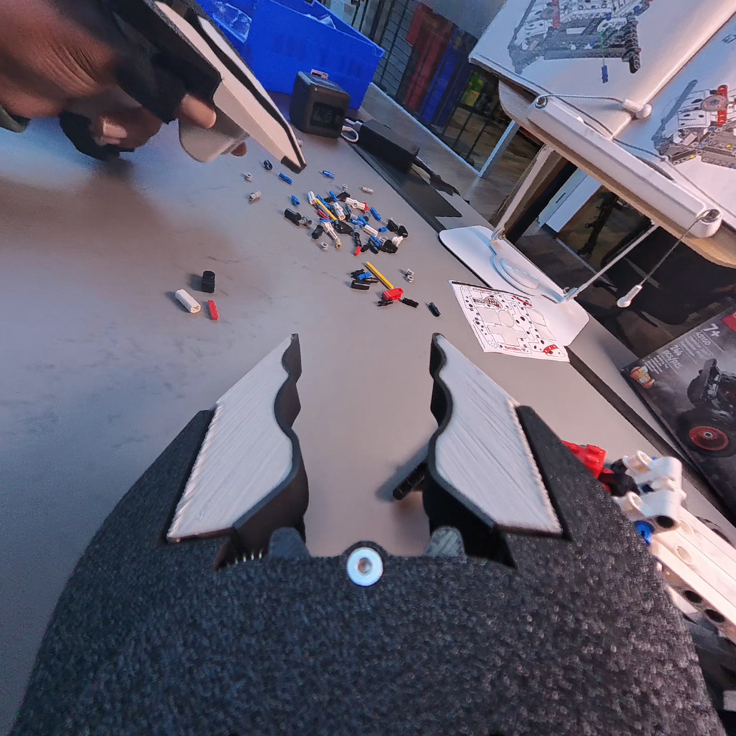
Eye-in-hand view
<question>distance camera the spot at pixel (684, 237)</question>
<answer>I'd say 293 millimetres.</answer>
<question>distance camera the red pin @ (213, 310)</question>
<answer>I'd say 205 millimetres.</answer>
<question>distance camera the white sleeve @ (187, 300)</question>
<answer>I'd say 199 millimetres.</answer>
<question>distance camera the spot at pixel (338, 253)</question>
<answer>I'd say 312 millimetres.</answer>
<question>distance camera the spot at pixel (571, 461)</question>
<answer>I'd say 75 millimetres.</answer>
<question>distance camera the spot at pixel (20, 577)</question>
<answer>I'd say 110 millimetres.</answer>
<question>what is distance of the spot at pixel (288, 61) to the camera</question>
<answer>I'd estimate 490 millimetres.</answer>
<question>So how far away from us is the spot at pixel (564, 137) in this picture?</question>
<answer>About 318 millimetres from the camera.</answer>
